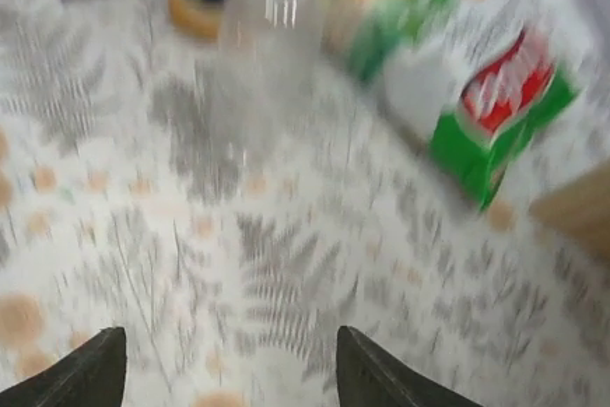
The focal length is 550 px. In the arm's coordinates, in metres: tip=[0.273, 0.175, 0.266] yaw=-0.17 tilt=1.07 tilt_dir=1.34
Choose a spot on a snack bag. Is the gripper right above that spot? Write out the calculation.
Snack bag: pixel (456, 72)
Where the gripper would land: (194, 364)
Offset right in the picture ≈ 0.185 m
Offset up in the picture ≈ 0.209 m
Picture right, in the arm's axes = (cos(yaw), sin(yaw)) = (cos(-0.17), sin(-0.17)) = (0.986, -0.169)
Picture up, in the arm's axes = (-sin(yaw), cos(yaw)) = (0.169, 0.986)
Move = offset right × picture right + offset up × picture up = 0.185 × (0.986, -0.169) + 0.209 × (0.169, 0.986) = (0.218, 0.175) m
Goal = tip + move = (0.273, 0.175) + (0.218, 0.175) = (0.491, 0.350) m
Distance to move = √(0.218² + 0.175²) = 0.280 m
Lined up (within 0.02 m)? 0.280 ≥ 0.02, so no
